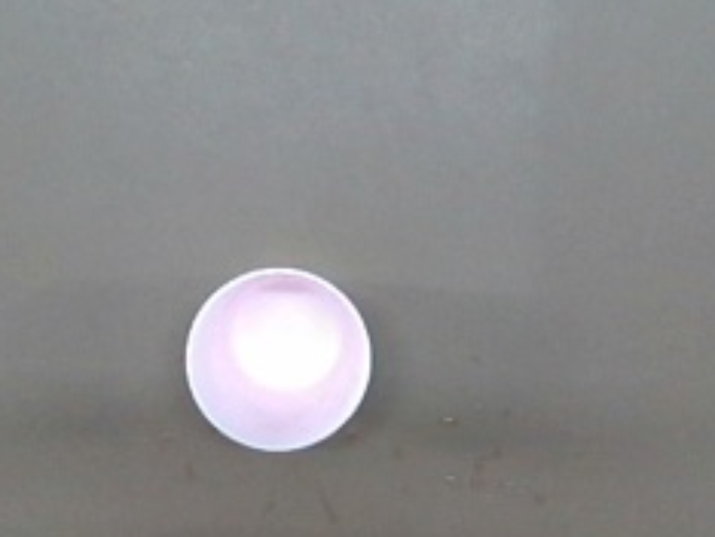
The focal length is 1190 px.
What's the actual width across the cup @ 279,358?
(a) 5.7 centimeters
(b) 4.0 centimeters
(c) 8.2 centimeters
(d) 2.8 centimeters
(c) 8.2 centimeters
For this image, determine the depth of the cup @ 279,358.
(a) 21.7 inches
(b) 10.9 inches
(a) 21.7 inches
